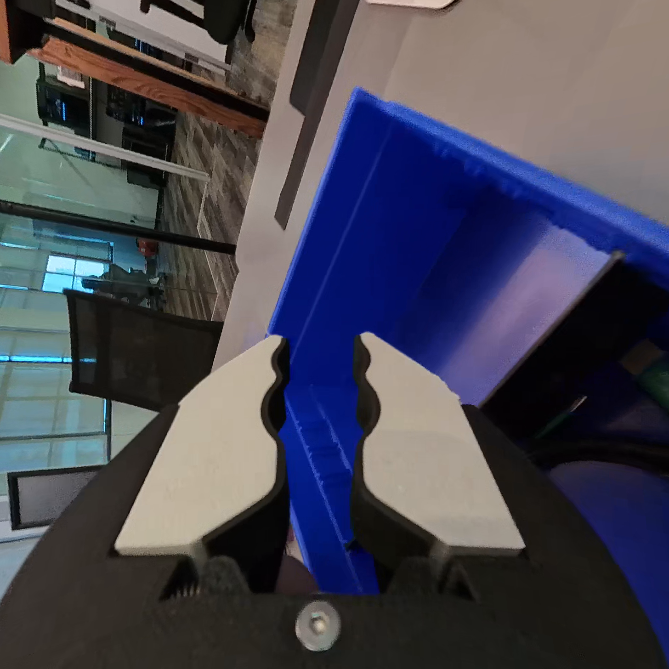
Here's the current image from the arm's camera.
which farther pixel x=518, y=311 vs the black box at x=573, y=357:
pixel x=518, y=311
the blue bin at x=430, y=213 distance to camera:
25cm
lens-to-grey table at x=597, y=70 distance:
20cm
